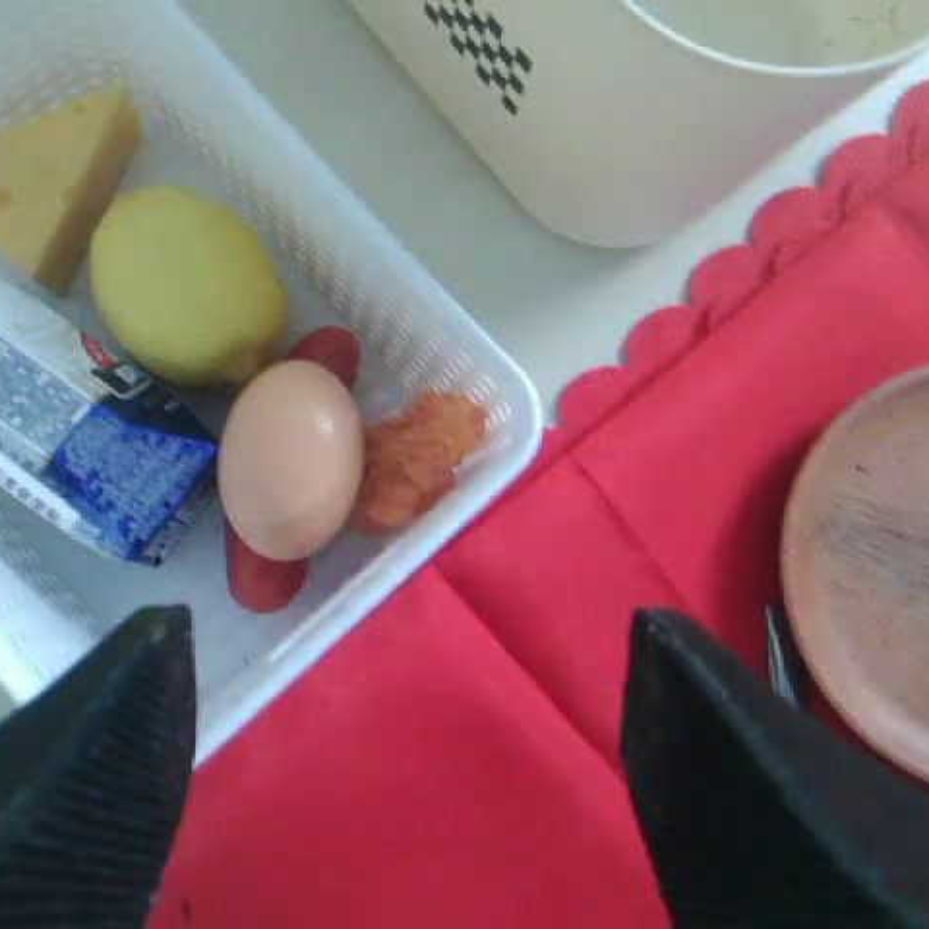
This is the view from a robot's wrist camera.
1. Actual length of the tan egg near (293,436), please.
My estimate is 0.056 m.
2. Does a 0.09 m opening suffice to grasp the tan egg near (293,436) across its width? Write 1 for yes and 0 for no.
1
